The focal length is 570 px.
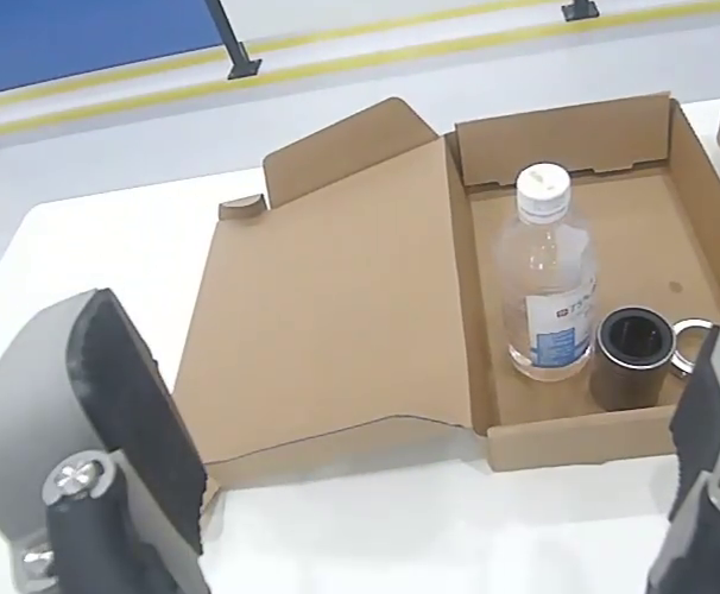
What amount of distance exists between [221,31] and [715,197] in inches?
99.29

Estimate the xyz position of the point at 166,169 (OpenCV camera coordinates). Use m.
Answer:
(-0.742, -0.491, 2.260)

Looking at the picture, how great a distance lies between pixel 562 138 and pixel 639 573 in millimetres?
380

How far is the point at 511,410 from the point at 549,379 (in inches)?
1.47

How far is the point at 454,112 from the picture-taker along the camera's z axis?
2.014m

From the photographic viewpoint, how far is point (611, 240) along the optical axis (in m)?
0.496

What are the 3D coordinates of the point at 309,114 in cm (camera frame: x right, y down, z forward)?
(-19.5, -71.1, 224.7)

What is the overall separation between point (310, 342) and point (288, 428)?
0.075 metres

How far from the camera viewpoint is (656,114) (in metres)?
0.505

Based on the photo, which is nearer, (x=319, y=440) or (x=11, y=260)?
(x=319, y=440)

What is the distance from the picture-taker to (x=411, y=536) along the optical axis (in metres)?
0.393

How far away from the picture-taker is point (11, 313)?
2.135 ft

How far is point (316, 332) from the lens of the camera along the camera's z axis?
1.567 feet

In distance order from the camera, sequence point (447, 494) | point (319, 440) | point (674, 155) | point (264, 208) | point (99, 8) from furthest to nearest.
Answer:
1. point (99, 8)
2. point (264, 208)
3. point (674, 155)
4. point (447, 494)
5. point (319, 440)

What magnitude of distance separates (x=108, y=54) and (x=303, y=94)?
40.33 inches

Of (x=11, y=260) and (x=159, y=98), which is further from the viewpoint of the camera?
(x=159, y=98)

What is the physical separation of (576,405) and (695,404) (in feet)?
1.084

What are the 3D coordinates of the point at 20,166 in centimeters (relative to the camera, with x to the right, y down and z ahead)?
(-147.1, -56.5, 256.9)

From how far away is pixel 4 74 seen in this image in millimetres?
2833

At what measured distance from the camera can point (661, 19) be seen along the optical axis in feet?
6.824

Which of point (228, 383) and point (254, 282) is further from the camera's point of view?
point (254, 282)

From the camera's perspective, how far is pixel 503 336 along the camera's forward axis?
467 millimetres

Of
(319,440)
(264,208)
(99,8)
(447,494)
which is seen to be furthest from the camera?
(99,8)
